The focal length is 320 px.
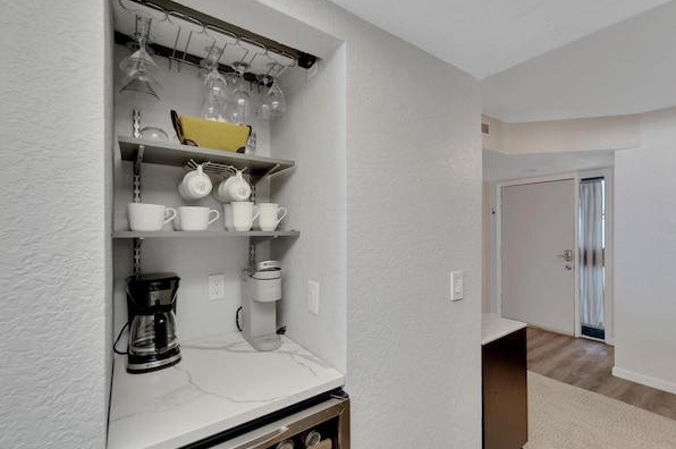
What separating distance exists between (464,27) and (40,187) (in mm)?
1369

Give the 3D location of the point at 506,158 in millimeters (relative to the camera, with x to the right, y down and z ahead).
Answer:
(1741, -682, 3239)

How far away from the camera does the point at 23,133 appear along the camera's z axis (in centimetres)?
62

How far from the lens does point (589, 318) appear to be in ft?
12.7

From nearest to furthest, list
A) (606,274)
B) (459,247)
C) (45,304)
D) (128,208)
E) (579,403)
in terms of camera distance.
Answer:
1. (45,304)
2. (128,208)
3. (459,247)
4. (579,403)
5. (606,274)

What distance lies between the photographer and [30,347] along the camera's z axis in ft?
2.04

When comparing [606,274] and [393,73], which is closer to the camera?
[393,73]

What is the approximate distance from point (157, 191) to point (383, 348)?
1112 millimetres

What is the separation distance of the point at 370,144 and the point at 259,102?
57 centimetres

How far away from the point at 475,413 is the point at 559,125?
9.30 ft

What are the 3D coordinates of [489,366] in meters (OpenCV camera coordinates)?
(0.77, 0.73, 1.59)

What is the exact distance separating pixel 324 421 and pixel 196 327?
2.40ft

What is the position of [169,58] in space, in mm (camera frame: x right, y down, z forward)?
(-695, -687, 1337)

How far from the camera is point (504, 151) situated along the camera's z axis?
306 cm

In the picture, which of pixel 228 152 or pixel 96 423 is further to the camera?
pixel 228 152

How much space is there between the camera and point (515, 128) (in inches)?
122

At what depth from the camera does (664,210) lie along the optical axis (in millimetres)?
2630

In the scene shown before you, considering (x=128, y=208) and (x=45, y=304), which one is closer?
(x=45, y=304)

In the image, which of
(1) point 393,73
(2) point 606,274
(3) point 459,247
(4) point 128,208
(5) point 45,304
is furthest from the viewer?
(2) point 606,274

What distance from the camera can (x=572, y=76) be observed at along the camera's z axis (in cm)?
198

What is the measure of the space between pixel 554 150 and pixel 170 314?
346cm

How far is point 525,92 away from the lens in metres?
2.24

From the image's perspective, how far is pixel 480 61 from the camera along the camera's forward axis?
4.64 feet
